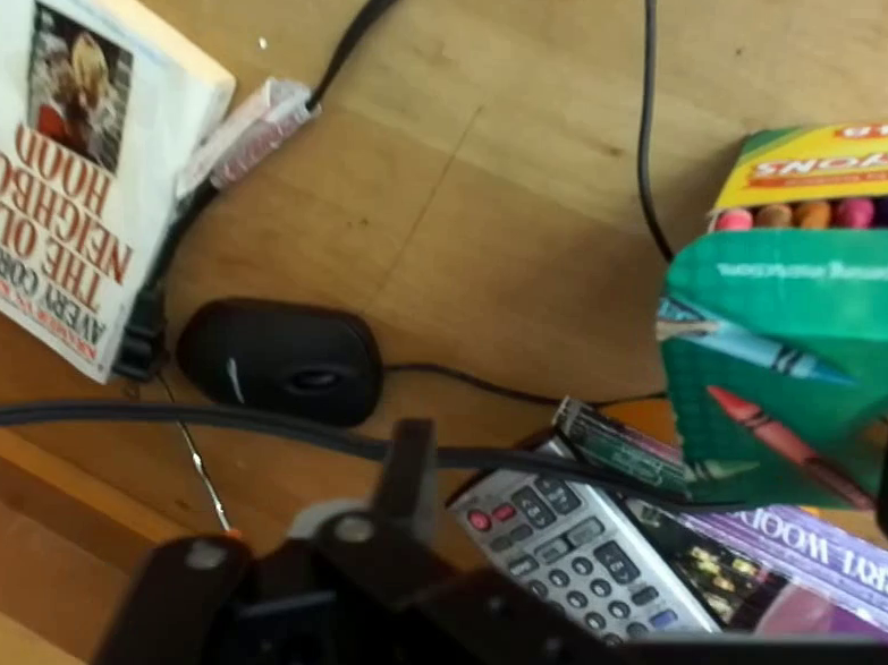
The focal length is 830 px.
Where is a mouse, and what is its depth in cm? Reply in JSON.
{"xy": [278, 360], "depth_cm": 35.9}
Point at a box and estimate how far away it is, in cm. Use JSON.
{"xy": [884, 165], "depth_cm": 21.0}
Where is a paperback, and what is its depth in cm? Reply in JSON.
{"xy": [74, 165], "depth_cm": 36.0}
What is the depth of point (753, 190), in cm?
20.7
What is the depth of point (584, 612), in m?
0.27
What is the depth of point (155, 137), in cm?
34.1
